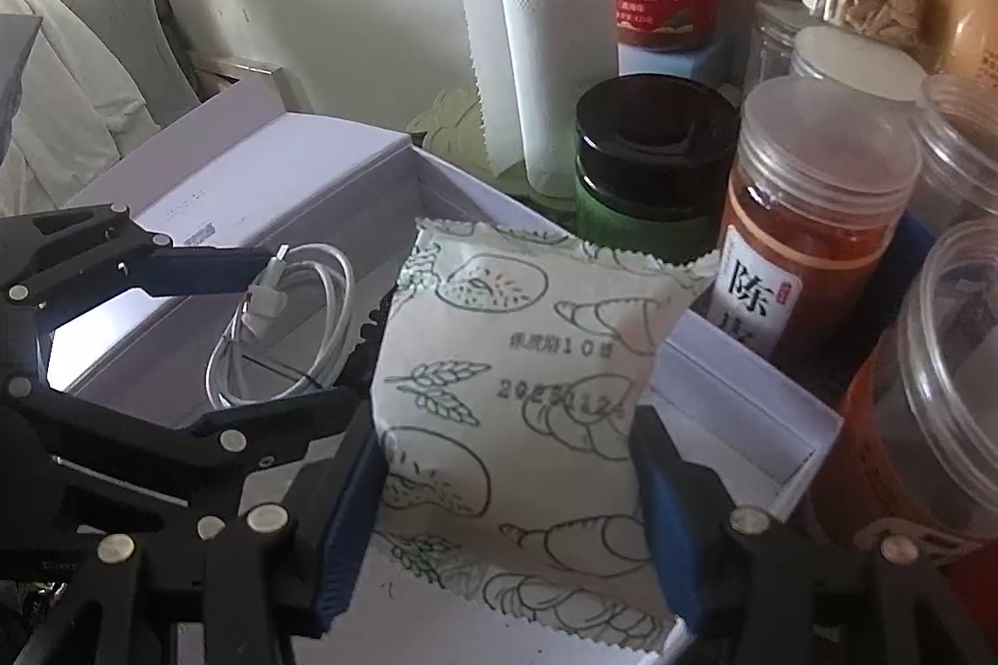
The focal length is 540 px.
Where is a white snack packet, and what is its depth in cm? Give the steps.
Pixel: (536, 386)
Opposite edges: (371, 392), (631, 426)
Apparent size = √((631 − 371)² + (426 − 392)²) = 262 px
Actual size ≈ 5.3 cm
Depth = focal length × actual size / apparent size = 540 × 5.3 / 262 = 10.9 cm
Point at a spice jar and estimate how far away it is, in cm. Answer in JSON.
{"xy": [807, 238], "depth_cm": 13.9}
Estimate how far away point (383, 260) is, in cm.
27.8
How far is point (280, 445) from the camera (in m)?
0.136
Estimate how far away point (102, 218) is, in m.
0.157
